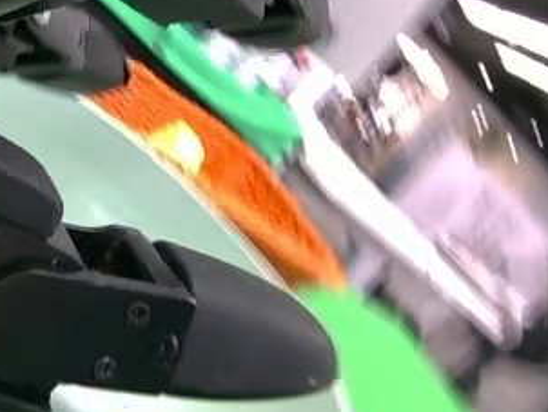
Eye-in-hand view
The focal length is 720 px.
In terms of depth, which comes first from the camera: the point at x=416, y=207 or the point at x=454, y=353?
point at x=454, y=353

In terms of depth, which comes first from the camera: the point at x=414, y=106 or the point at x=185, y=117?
point at x=185, y=117

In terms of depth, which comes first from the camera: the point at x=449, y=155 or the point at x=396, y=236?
point at x=396, y=236

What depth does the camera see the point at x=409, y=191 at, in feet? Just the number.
22.4

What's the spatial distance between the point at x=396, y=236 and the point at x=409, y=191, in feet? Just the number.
18.0

